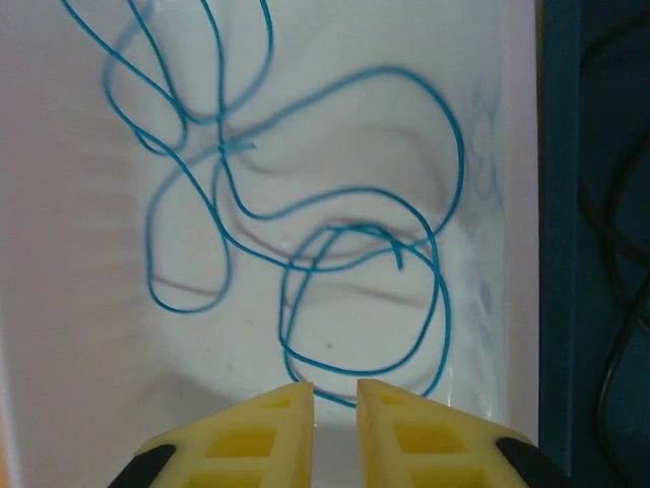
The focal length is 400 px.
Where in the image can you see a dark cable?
(609, 254)

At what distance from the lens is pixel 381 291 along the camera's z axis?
150 millimetres

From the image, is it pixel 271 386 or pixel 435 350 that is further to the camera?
pixel 271 386

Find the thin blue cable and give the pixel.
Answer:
(293, 265)

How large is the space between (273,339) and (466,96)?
0.385 feet

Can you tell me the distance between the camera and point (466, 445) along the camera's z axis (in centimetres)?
6.3

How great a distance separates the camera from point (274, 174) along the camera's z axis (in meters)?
0.157

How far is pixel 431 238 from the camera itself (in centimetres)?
14.1

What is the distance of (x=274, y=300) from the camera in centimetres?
16.4

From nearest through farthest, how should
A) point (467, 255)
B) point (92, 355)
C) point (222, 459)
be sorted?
point (222, 459) < point (467, 255) < point (92, 355)

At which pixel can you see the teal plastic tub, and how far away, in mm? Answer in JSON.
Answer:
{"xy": [559, 153], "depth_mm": 73}

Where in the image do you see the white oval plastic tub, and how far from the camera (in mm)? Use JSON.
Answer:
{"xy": [61, 306], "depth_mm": 147}

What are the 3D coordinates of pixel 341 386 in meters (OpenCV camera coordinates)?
(0.006, 0.057, 0.159)

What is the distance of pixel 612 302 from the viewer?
126 millimetres

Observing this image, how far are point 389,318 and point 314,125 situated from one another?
0.079 m

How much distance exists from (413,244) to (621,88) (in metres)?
0.079

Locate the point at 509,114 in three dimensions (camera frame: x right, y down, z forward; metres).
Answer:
(0.035, -0.025, 0.076)

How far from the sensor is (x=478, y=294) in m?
0.126

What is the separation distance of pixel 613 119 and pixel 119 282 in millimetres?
192

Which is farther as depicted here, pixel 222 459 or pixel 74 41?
pixel 74 41

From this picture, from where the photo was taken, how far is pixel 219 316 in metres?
0.173
